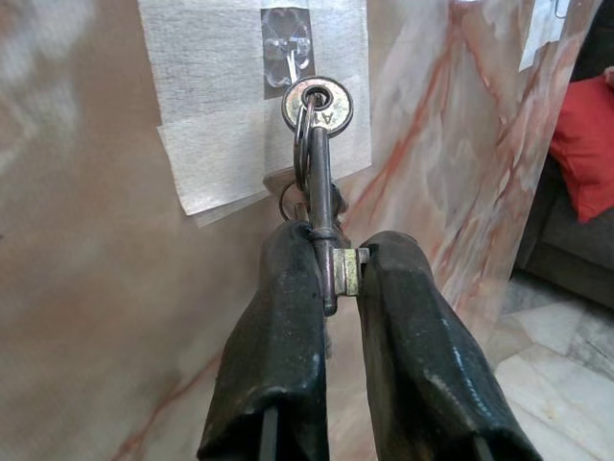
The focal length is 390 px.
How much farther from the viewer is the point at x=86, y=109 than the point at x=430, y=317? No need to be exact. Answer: Estimated 3 cm.
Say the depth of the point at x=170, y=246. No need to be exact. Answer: Around 13 cm.
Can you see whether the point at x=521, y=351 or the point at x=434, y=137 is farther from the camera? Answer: That's the point at x=521, y=351.
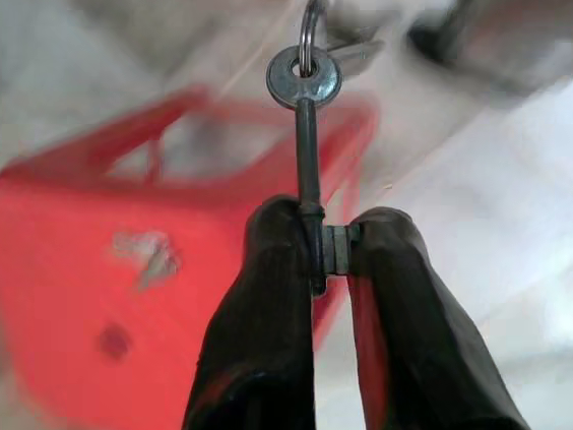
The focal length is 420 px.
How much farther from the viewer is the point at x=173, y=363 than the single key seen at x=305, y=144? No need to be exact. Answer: Estimated 23 cm.
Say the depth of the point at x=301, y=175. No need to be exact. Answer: Around 10 cm.
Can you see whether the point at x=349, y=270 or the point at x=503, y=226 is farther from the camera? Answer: That's the point at x=503, y=226.
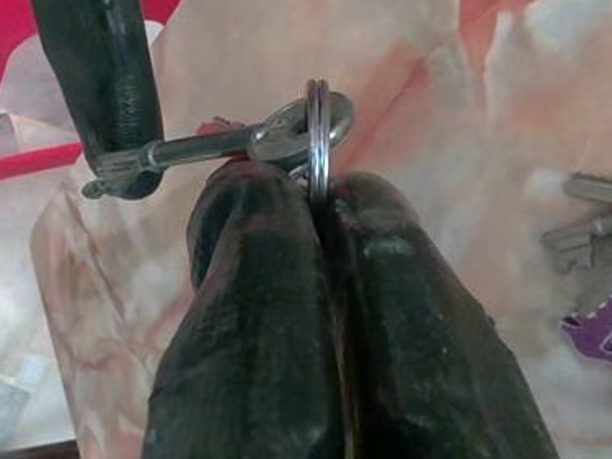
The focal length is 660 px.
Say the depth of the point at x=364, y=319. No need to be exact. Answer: Around 7 cm.
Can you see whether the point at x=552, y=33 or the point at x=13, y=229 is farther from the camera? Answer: That's the point at x=13, y=229.
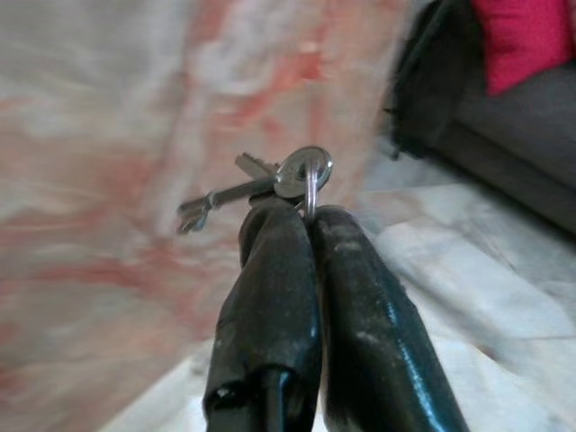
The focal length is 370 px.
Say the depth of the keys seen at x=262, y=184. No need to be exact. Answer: Around 11 cm.
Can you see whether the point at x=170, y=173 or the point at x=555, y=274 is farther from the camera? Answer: That's the point at x=555, y=274.
